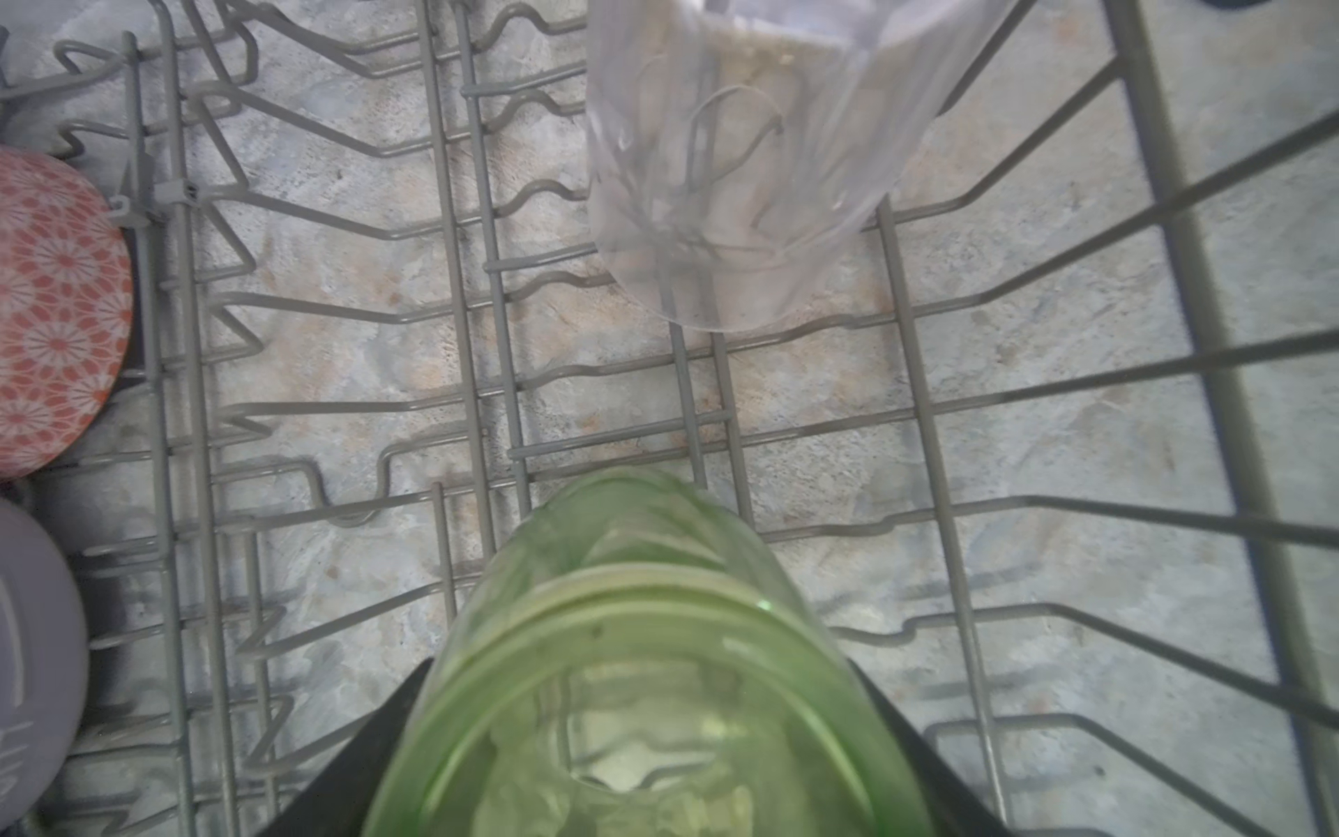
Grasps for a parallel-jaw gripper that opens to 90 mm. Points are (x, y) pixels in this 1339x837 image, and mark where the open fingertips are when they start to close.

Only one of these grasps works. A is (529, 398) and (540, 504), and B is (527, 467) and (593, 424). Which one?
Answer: A

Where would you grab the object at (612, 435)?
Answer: [[561, 409], [564, 480]]

